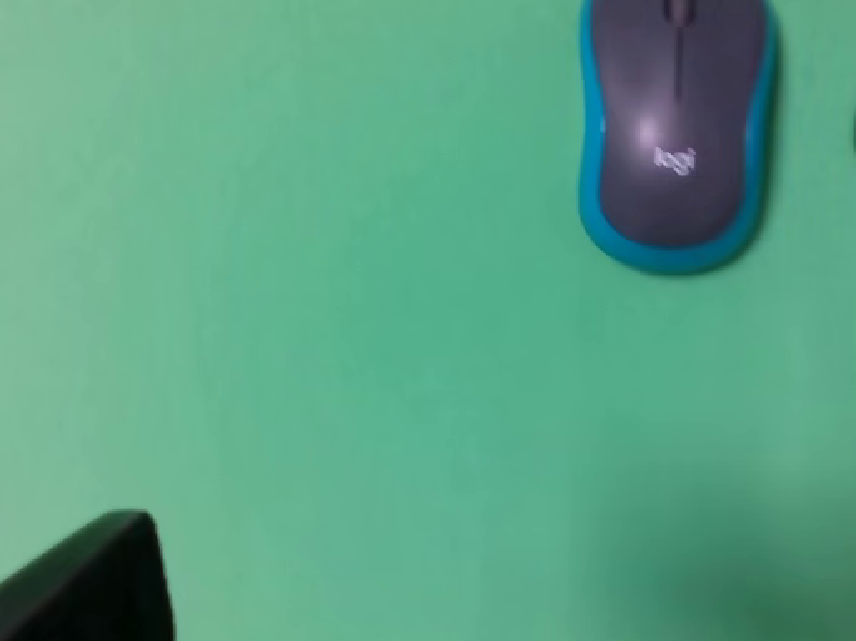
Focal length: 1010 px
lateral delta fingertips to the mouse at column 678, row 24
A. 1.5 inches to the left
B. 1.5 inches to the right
B
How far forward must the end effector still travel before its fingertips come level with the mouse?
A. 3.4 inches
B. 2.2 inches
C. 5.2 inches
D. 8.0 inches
D
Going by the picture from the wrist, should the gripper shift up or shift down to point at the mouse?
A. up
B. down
A
